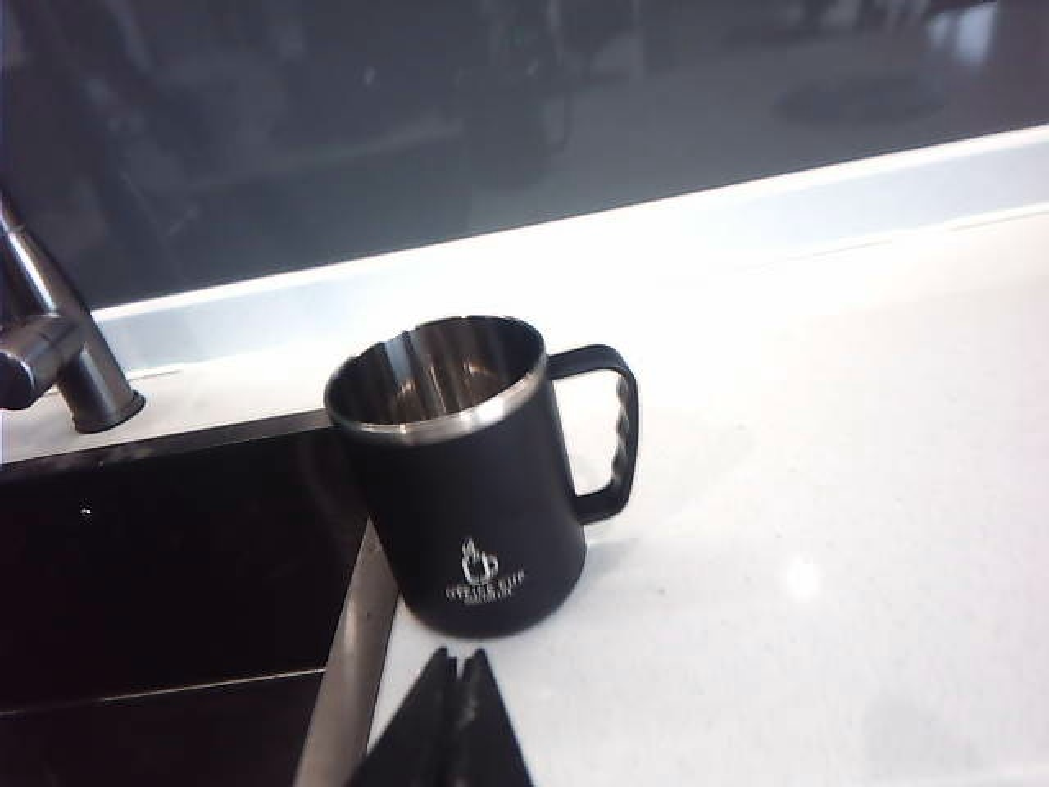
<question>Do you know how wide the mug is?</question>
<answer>I'd put it at 4.4 in.</answer>
